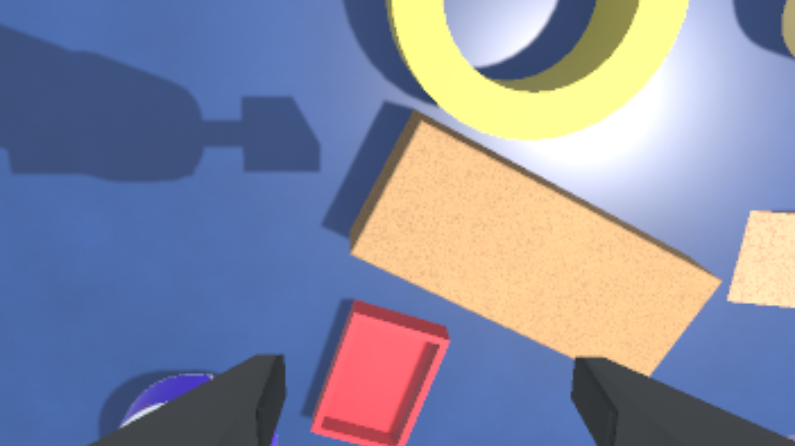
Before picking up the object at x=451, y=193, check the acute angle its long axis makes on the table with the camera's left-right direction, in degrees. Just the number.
28
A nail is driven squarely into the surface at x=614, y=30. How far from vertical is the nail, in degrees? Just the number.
89
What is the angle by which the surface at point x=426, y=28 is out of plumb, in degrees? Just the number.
90
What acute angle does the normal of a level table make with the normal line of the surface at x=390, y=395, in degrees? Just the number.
0
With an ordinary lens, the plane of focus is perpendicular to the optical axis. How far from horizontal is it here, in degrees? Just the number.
18
